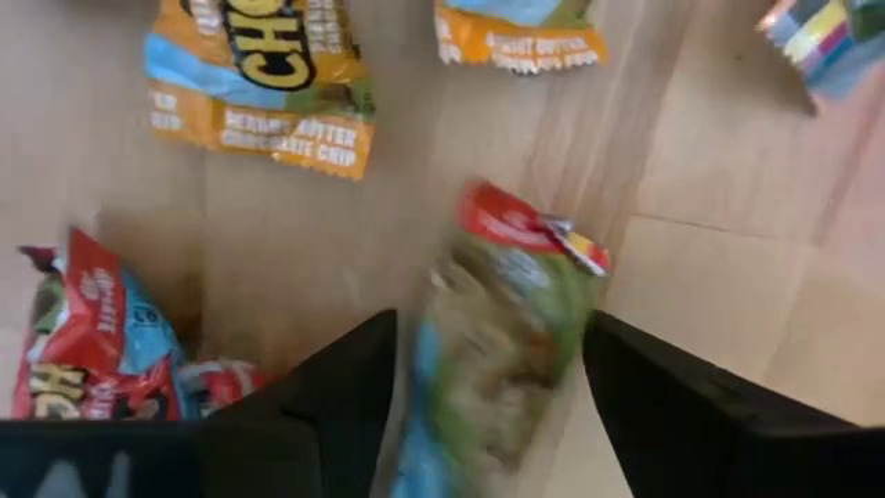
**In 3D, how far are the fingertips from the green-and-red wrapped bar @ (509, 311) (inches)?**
0.7 inches

